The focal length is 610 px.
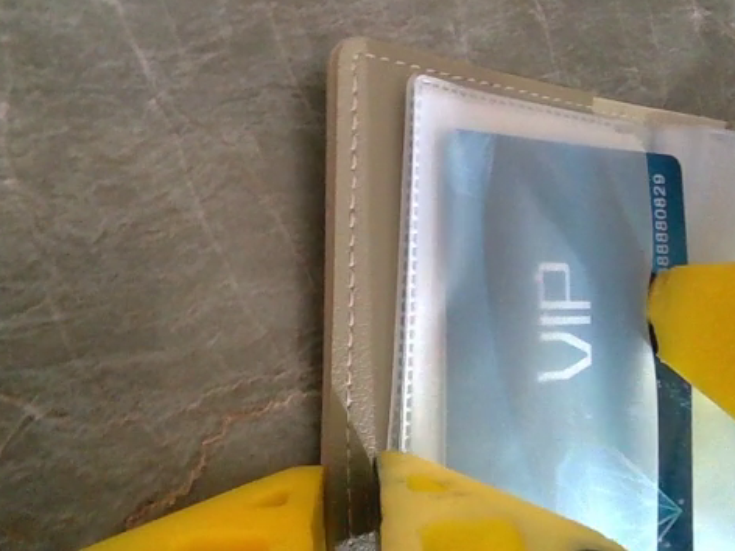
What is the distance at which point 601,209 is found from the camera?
0.113m

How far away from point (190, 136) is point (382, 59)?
0.035 meters

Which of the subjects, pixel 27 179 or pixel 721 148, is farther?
pixel 721 148

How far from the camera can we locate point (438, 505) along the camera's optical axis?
2.91 inches

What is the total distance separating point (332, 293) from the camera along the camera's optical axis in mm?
96

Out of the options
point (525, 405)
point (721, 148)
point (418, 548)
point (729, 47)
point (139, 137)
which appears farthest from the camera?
point (729, 47)

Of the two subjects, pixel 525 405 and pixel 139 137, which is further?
pixel 525 405

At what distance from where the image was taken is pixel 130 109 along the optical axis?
0.280 feet

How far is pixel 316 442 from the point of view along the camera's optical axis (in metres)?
0.095

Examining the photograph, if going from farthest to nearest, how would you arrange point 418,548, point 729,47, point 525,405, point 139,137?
1. point 729,47
2. point 525,405
3. point 139,137
4. point 418,548

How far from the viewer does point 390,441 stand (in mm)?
98

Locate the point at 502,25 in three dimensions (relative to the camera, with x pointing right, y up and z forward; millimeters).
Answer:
(26, 49, 118)

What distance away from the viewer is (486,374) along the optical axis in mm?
104

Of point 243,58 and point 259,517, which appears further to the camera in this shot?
point 243,58

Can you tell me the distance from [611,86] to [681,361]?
2.35 inches

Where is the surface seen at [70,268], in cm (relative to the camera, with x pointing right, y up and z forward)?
(-4.0, 0.1, 8.1)

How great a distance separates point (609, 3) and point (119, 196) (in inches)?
4.39

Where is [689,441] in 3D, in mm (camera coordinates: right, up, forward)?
(61, -32, 119)

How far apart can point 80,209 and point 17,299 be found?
0.014 metres

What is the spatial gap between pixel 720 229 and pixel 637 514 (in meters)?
0.060

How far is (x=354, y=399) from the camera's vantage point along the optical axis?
0.096 metres

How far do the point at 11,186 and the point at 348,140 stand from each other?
4.9cm

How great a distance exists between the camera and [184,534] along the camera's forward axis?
0.233 feet
